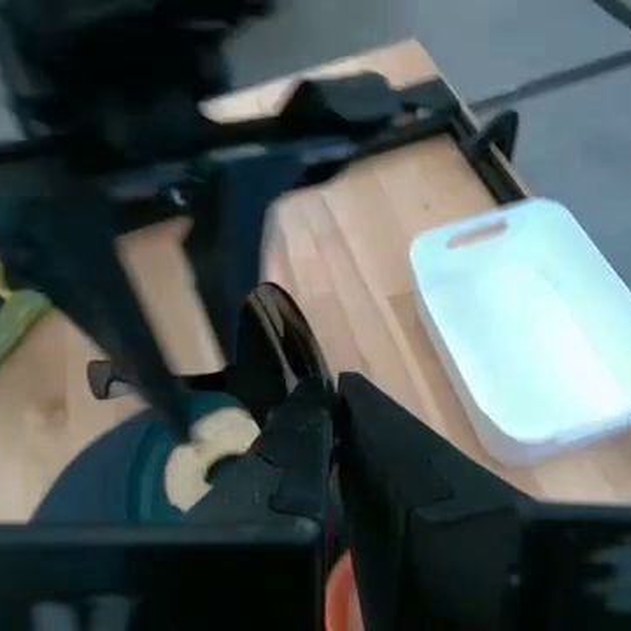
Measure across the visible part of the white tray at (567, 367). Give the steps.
True span ≈ 14.6 cm
Edge pixels: (447, 369), (621, 282)
Span in the image = sqrt((621 - 447)^2 + (369 - 282)^2) = 195 px
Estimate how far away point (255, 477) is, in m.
0.067
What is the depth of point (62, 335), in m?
0.611
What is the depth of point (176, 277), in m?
0.623
